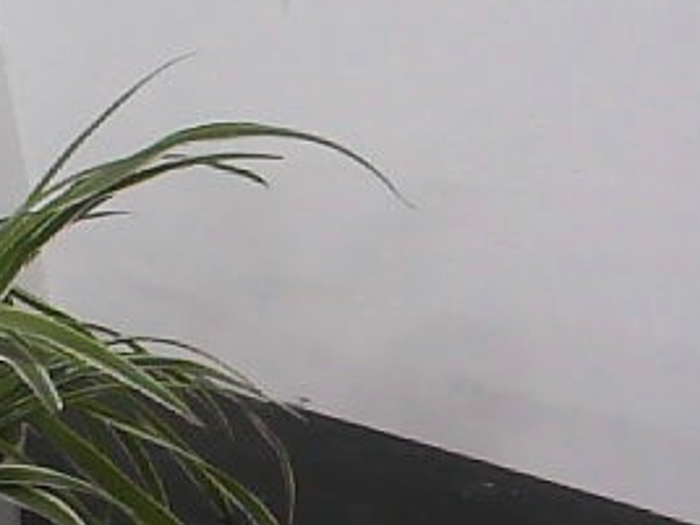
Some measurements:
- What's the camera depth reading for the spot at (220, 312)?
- It's 1.076 m away.
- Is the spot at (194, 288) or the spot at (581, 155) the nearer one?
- The spot at (581, 155) is closest.
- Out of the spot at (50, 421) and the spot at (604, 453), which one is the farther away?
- the spot at (604, 453)
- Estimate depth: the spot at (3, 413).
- Around 0.709 m.
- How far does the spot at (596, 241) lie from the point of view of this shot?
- Close to 0.809 m.
